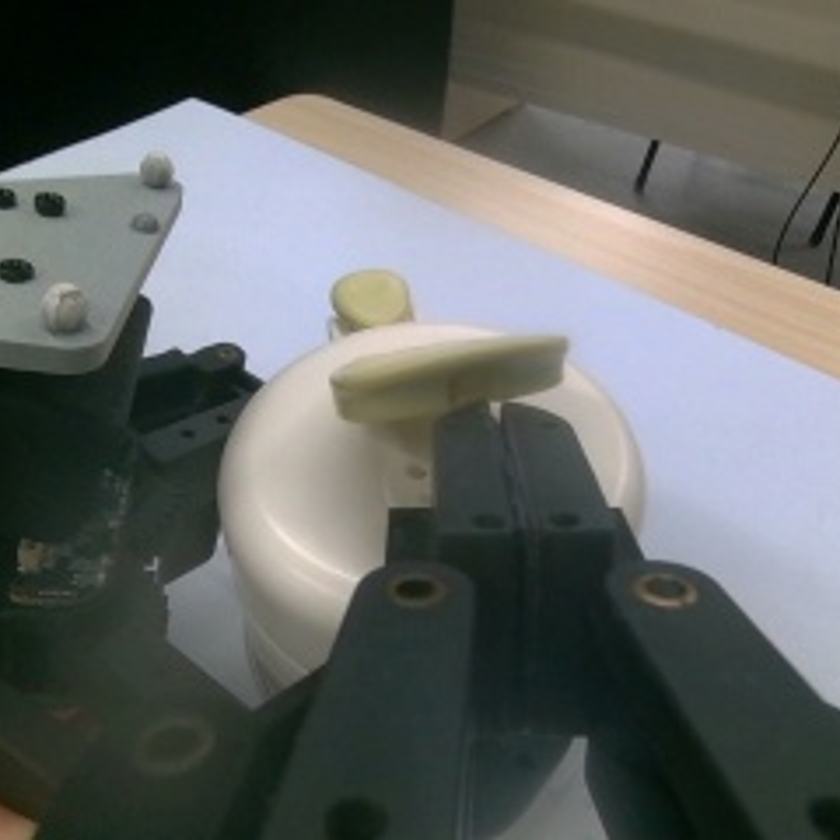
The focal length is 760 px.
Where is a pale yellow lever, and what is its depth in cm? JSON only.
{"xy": [449, 376], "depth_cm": 10.0}
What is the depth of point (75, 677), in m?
0.123
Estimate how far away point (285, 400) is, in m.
0.145
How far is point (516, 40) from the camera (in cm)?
145.7
